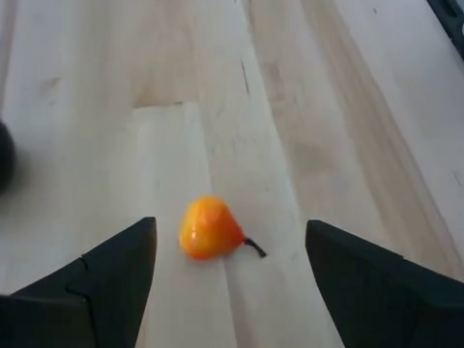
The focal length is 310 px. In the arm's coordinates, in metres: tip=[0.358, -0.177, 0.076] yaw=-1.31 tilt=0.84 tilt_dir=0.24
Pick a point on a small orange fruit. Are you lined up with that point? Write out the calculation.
Small orange fruit: at (209, 230)
Where the gripper would land if it went straight down: (221, 268)
Error right in the picture ≈ -0.007 m
Error up in the picture ≈ 0.013 m
Picture right, in the arm's axes = (cos(yaw), sin(yaw)) = (cos(-1.31), sin(-1.31)) = (0.258, -0.966)
Picture up, in the arm's axes = (-sin(yaw), cos(yaw)) = (0.966, 0.258)
Move = error right · picture right + error up · picture up = -0.007 · (0.258, -0.966) + 0.013 · (0.966, 0.258) = (0.011, 0.010) m
New position = tip + move = (0.358, -0.177) + (0.011, 0.010) = (0.369, -0.167) m
Length of the move = √(0.011² + 0.010²) = 0.015 m
Lined up (within 0.02 m)? 0.015 < 0.02, so yes
